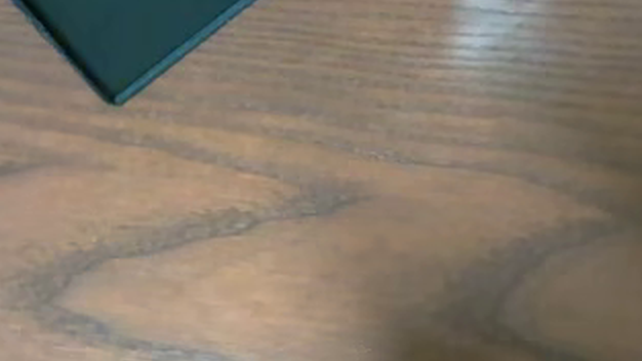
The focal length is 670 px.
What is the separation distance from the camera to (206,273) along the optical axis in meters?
0.21

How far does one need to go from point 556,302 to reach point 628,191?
0.04 metres

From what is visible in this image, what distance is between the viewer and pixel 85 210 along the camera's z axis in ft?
0.76

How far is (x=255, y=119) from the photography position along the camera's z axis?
236 millimetres

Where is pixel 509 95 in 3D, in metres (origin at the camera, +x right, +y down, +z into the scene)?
(0.064, -0.029, 0.222)

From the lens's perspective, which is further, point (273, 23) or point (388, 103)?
point (273, 23)

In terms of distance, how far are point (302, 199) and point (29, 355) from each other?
9.7 cm

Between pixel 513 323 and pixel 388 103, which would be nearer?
pixel 513 323

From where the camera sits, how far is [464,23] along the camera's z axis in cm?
23.8

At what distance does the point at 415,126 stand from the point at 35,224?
0.427ft

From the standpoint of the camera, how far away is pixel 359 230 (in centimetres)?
21.2

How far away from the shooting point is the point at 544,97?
0.722 feet

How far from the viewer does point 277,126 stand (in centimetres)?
23.3

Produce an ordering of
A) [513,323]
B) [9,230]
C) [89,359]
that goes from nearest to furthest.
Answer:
[513,323], [89,359], [9,230]

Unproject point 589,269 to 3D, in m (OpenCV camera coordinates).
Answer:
(0.082, 0.027, 0.192)

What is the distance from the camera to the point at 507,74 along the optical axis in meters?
0.23

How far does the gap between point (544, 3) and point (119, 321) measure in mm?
179

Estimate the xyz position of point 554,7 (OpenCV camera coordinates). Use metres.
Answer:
(0.084, -0.062, 0.235)

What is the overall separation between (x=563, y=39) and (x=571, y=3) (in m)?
0.02

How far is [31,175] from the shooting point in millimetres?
242

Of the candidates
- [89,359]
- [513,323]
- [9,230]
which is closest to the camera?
[513,323]

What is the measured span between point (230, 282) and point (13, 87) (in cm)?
11.4

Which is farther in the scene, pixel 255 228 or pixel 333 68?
pixel 333 68
